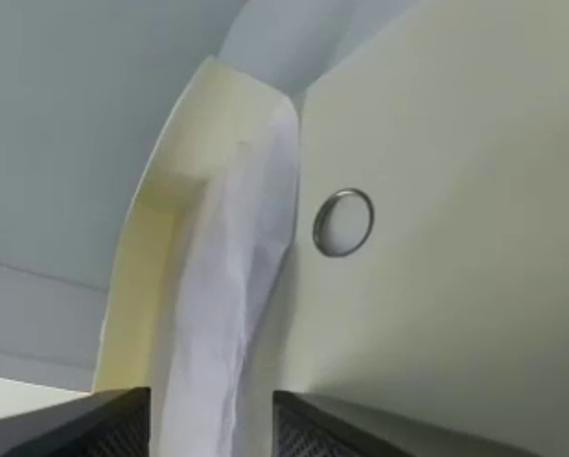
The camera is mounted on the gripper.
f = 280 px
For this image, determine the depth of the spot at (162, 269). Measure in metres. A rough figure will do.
0.26 m
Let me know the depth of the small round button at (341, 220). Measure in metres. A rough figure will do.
0.12 m
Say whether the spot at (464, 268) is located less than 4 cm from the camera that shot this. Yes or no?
no
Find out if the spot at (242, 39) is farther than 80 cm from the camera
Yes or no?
no
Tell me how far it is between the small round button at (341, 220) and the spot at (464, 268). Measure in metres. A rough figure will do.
0.05 m
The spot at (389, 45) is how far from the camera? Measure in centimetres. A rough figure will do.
13 cm
